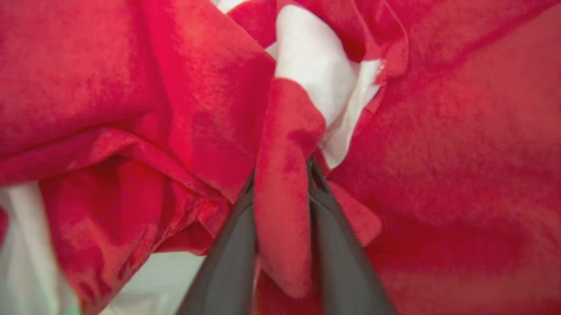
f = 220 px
(1) Estimate how far from the lens the spot at (x=159, y=295) is. (in millimeters) Number only.
Solution: 133
